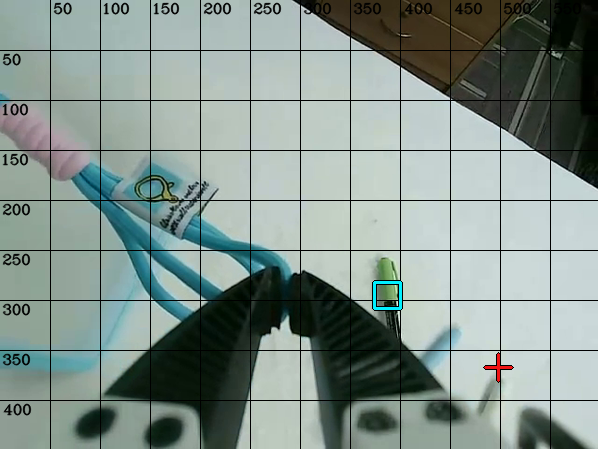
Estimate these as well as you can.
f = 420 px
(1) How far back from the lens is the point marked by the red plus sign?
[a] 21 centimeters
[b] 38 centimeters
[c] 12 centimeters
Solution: b
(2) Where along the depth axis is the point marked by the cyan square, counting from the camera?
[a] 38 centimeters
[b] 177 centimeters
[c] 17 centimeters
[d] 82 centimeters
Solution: a
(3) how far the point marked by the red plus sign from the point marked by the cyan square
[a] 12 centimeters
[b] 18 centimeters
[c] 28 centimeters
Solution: a
